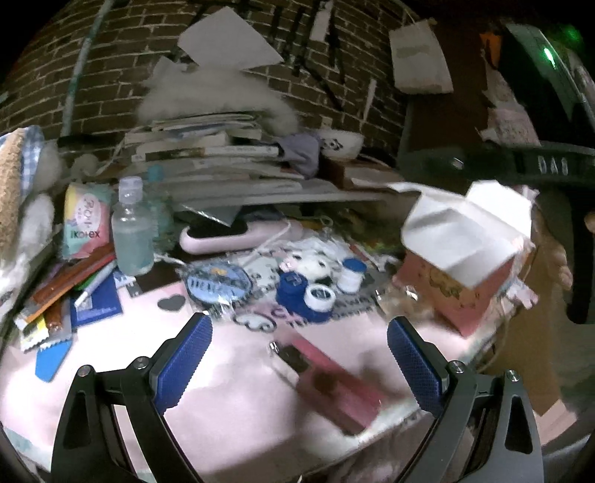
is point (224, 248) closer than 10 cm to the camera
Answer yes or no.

no

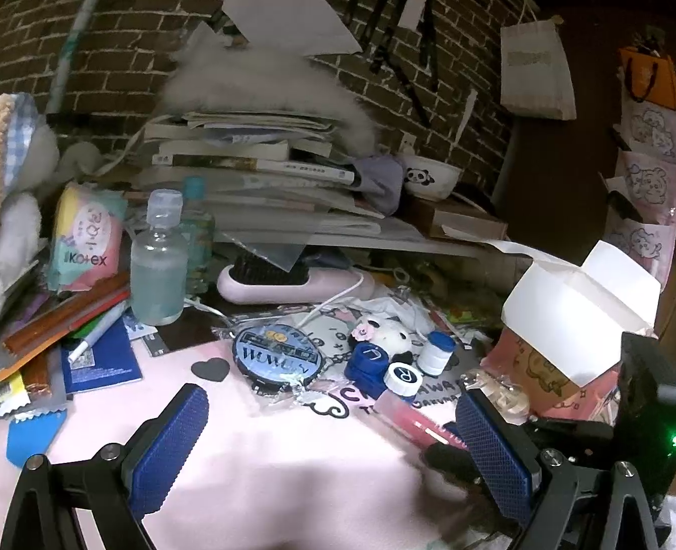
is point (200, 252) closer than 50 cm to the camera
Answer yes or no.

yes

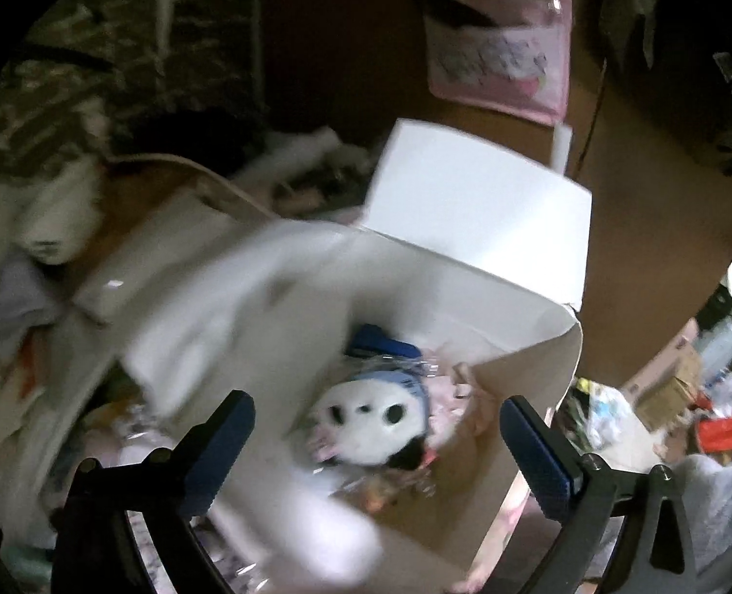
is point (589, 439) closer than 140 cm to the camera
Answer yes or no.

yes

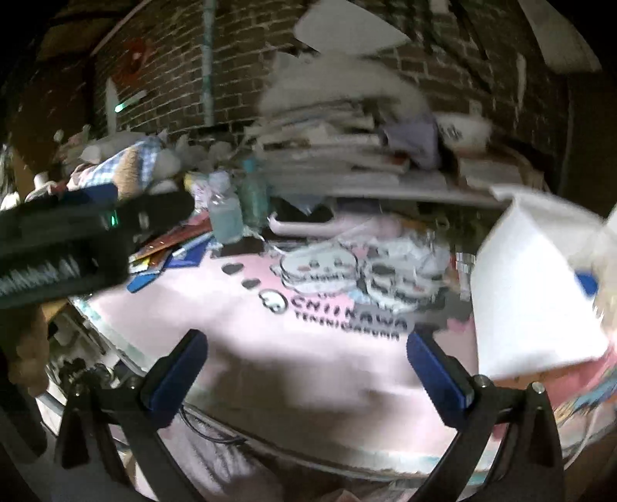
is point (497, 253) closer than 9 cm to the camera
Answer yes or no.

no

